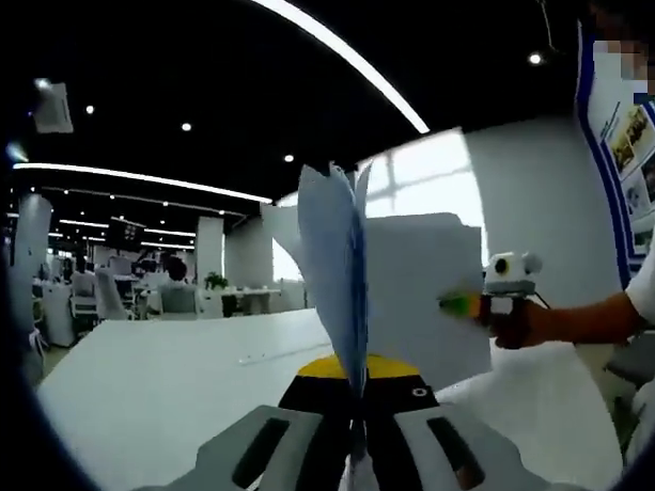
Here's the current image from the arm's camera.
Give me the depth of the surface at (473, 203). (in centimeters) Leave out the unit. 207.2
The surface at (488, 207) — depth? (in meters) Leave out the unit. 1.939
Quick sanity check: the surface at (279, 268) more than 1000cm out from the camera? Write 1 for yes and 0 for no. 0
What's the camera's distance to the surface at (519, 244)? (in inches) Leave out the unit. 65.2
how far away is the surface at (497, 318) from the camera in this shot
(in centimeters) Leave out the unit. 22.1
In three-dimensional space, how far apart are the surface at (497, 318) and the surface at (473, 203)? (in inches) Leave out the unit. 93.7
